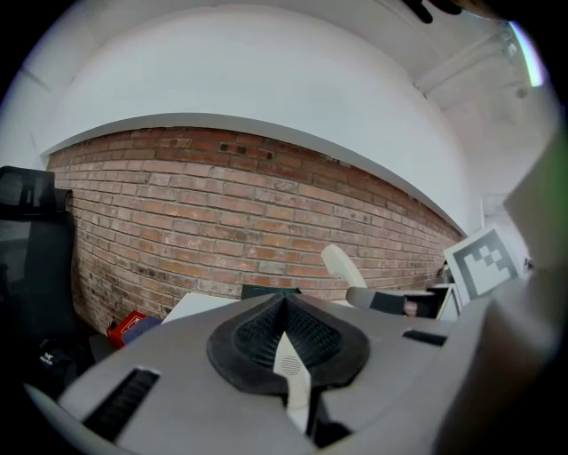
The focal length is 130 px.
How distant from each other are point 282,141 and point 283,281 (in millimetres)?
618

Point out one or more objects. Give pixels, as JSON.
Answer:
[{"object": "handset", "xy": [343, 264]}]

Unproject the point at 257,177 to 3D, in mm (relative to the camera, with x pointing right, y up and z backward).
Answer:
(-109, 207, -524)

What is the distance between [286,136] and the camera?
45.4cm

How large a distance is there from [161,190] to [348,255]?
0.918m

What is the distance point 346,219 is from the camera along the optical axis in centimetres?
61.8

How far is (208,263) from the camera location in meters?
0.495

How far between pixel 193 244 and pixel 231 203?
230mm

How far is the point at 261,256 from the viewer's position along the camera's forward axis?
538mm

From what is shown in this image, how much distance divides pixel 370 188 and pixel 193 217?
0.871 meters

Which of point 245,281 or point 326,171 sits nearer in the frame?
point 245,281

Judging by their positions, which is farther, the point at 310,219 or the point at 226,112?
the point at 310,219

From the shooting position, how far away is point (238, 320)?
2.46 inches

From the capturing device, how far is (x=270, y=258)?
54.6 cm

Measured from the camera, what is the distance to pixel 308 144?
1.574ft

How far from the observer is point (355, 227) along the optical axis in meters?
0.631

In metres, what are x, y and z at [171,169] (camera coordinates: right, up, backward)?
(-0.482, 0.251, -0.447)

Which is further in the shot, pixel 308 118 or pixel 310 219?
pixel 310 219
